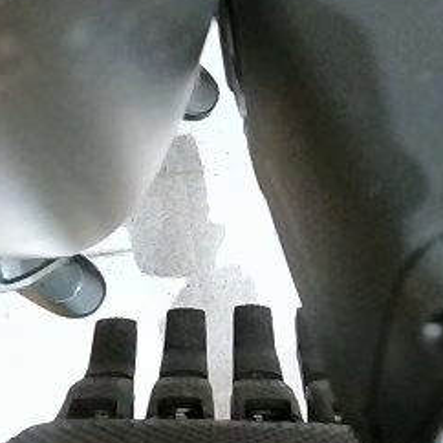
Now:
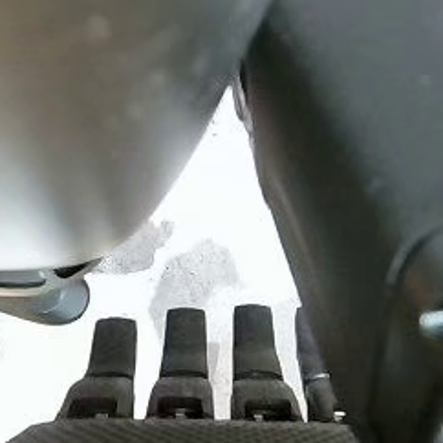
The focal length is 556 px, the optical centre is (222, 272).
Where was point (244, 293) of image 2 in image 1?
hidden
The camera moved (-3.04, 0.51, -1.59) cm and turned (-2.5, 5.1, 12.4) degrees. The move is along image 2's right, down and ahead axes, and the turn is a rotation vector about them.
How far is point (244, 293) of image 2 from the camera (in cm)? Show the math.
Same point in image 1: hidden, so can't triangulate
Estimated depth ≈ 62.5 cm
